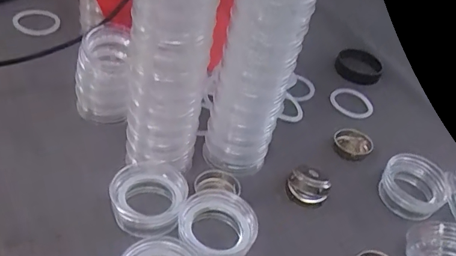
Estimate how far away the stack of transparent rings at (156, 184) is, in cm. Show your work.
Edges: (108, 191), (188, 191)
True size ≈ 7.4 cm
Apparent size = 188 - 108 = 80 px
Focal length ≈ 450 px
Depth = focal length × true size / apparent size = 450 × 7.4 / 80 = 41.6 cm
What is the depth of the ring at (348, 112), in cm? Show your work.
Edges: (331, 92), (371, 114)
True size ≈ 6.3 cm
Apparent size = √((371 - 331)² + (114 - 92)²) = 46 px
Depth = focal length × true size / apparent size = 450 × 6.3 / 46 = 61.6 cm
